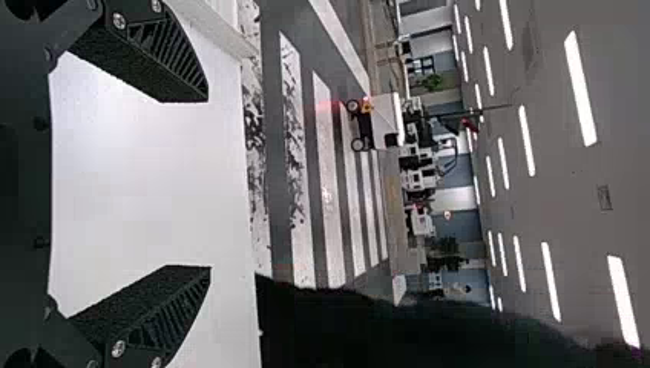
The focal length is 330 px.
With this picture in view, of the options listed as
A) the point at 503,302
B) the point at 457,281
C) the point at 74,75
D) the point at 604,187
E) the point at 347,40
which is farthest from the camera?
the point at 457,281

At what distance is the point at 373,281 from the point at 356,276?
928 mm

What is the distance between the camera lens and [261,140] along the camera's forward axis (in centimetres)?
226.0

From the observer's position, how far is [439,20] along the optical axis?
46.452 ft

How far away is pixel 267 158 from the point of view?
2325 mm

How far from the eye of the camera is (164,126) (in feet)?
1.537

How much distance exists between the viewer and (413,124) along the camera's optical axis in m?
9.109

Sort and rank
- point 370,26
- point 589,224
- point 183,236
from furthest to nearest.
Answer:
1. point 370,26
2. point 589,224
3. point 183,236

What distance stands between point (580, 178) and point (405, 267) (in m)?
3.446

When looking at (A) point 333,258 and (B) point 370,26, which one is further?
(B) point 370,26

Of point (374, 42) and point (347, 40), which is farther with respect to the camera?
point (374, 42)

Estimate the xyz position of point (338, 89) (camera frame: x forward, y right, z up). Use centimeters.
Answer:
(434.9, 10.1, 121.4)

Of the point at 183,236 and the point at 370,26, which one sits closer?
the point at 183,236

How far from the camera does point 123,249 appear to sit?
1.260ft

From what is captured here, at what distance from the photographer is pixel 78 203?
13.55 inches

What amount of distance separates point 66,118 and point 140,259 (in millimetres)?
177

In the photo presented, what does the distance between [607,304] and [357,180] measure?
3.192 m

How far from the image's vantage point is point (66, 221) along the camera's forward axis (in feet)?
1.088

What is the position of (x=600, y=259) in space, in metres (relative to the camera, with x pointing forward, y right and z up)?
(3.644, 2.981, -0.855)

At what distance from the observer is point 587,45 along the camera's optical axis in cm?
336.0

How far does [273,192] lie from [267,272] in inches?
21.65

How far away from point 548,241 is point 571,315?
3.838 feet

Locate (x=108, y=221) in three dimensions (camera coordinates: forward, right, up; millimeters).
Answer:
(371, -250, -44)
